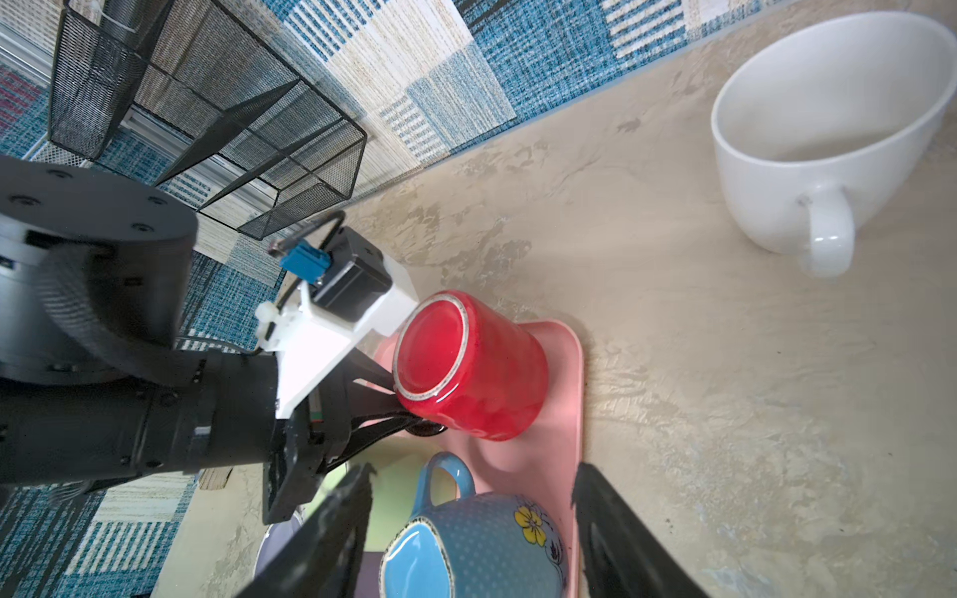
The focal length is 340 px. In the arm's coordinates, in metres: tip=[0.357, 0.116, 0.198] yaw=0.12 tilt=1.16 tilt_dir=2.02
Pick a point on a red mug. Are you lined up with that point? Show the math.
Red mug: pixel (482, 363)
Going straight down, the gripper lands at: (636, 512)
Error right in the picture ≈ -0.046 m
Error up in the picture ≈ 0.072 m
Picture right, in the arm's axes = (cos(yaw), sin(yaw)) = (cos(0.12), sin(0.12)) = (0.993, 0.120)
Picture up, in the arm's axes = (-sin(yaw), cos(yaw)) = (-0.120, 0.993)
Move = error right * picture right + error up * picture up = -0.046 * (0.993, 0.120) + 0.072 * (-0.120, 0.993) = (-0.054, 0.066) m
New position = tip + move = (0.357, 0.116) + (-0.054, 0.066) = (0.303, 0.182) m
Distance to move = sqrt((-0.054)^2 + 0.066^2) = 0.085 m
Lined up (within 0.02 m)? 0.085 >= 0.02, so no
